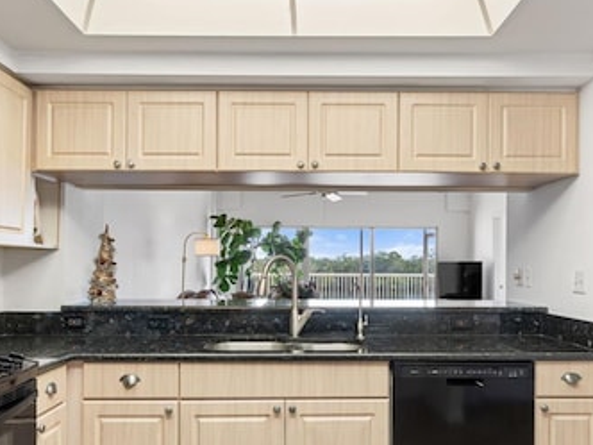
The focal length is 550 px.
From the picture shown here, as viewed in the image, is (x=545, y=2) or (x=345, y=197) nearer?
(x=545, y=2)

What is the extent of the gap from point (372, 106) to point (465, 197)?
647cm

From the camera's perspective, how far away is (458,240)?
876cm

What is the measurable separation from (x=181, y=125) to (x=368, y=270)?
645 cm

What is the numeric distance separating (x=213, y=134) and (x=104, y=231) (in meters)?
1.09

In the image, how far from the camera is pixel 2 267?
295 centimetres

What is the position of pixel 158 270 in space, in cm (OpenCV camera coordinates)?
(-133, 48, 528)

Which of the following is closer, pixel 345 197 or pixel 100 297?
pixel 100 297

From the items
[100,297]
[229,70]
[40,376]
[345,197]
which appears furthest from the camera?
[345,197]

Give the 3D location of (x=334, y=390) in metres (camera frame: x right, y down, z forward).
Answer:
(0.17, 0.74, 2.34)

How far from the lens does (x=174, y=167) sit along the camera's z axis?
8.88 feet

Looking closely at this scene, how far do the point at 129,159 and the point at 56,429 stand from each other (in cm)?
127

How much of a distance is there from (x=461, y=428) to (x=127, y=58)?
7.38 feet

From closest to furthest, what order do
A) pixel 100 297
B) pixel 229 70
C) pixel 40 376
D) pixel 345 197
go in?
pixel 40 376 → pixel 229 70 → pixel 100 297 → pixel 345 197

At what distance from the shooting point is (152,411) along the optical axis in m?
2.32

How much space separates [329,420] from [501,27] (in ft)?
5.94

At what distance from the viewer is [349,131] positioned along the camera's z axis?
8.92ft

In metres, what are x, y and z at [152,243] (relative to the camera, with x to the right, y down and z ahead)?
(-1.31, 0.21, 5.05)

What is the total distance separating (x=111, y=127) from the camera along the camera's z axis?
2735 millimetres

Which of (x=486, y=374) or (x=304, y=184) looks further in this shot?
(x=304, y=184)

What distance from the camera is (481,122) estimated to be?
273 centimetres

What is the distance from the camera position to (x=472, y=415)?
232 centimetres

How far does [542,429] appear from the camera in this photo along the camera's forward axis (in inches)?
92.0
